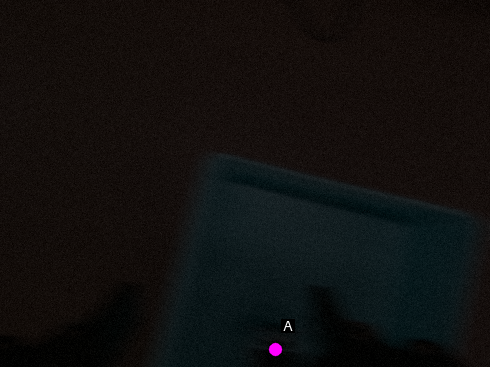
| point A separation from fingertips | 172 mm |
